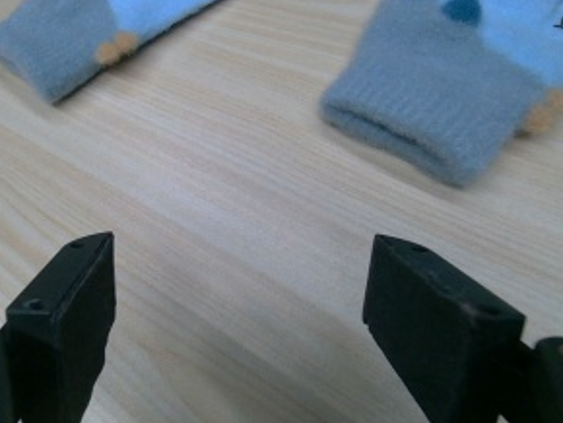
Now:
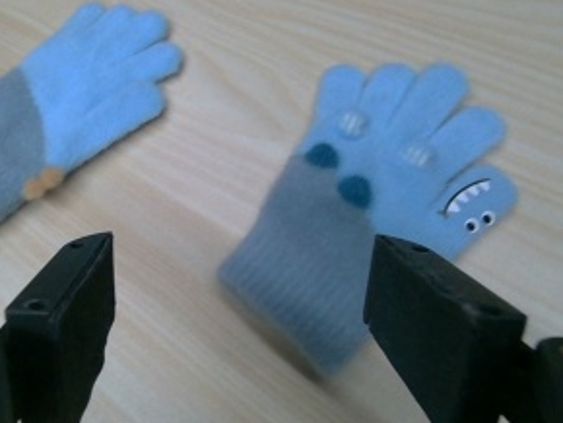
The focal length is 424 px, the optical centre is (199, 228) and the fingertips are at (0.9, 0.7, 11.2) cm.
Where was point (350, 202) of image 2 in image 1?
[458, 21]
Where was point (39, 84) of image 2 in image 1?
out of view
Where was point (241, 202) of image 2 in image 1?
[330, 54]
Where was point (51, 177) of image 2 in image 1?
[126, 40]
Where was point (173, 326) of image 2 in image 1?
[274, 167]
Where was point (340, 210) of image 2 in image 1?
[448, 32]
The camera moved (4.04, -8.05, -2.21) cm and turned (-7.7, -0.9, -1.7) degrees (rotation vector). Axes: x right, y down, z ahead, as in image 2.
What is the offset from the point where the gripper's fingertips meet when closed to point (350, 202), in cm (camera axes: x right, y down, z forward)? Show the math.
In image 1: (458, 21)
Lens distortion: small
Without the rotation = (458, 21) rotated by (7.7, 0.9, 1.7) degrees = (496, -49)
Shift in y = -49 − 202 = -251 px
Pixels from centre = -49 − 228 = -277 px
Depth = (focal length × move down − pixels from centre × move ahead) / shift = (424 × (-8.05) − (-277) × (-2.21)) / (-251) = (-3413.2 − 612.17) / (-251) = -4025.37 / (-251) = 16.0 cm
Right of the camera = (x − centre x) × depth / focal length = (350 − 199) × 16.0 / 424 = 5.7 cm
Down from the camera = (y − centre y) × depth / focal length = (202 − 228) × 16.0 / 424 = -1.0 cm
Offset = (right, down, depth) − fingertips = (5.7, -1.0, 16.0) − (0.9, 0.7, 11.2) = (4.8, -1.7, 4.8) cm
If I closed now, would that point be between the fingertips? no
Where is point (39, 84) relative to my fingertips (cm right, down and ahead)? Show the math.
In image 1: out of view, so can't triangulate
Depth ≈ 20.8 cm
Right of the camera = (x − centre x) × depth / focal length = (39 − 199) × 20.8 / 424 = -7.8 cm
Down from the camera = (y − centre y) × depth / focal length = (84 − 228) × 20.8 / 424 = -7.1 cm
Offset = (right, down, depth) − fingertips = (-7.8, -7.1, 20.8) − (0.9, 0.7, 11.2) = (-8.7, -7.8, 9.6) cm
If I closed now, would that point be between the fingertips? no
